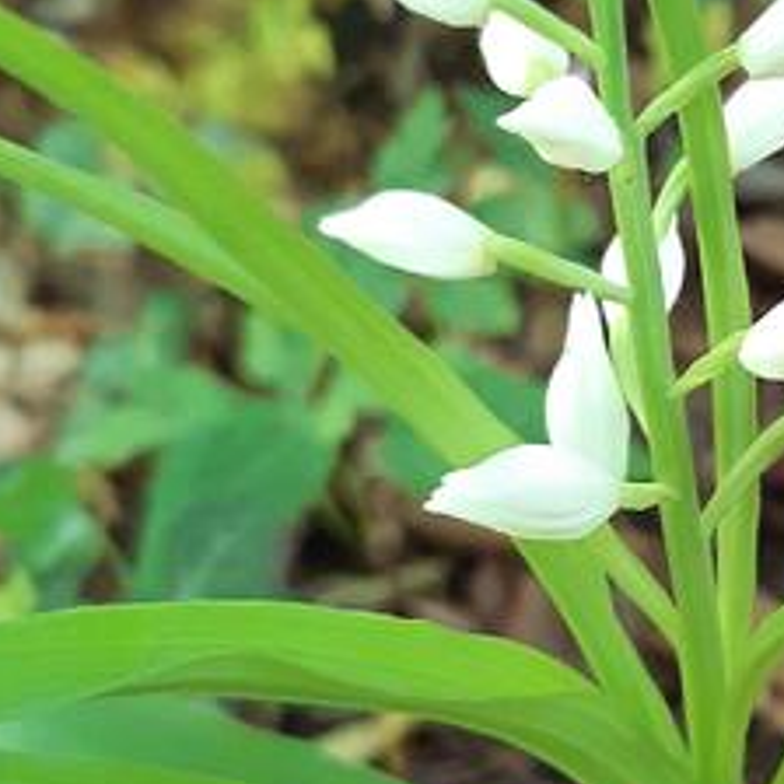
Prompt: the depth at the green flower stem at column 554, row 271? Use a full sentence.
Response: The green flower stem at column 554, row 271 has a depth from the camera of 0.31 meters.

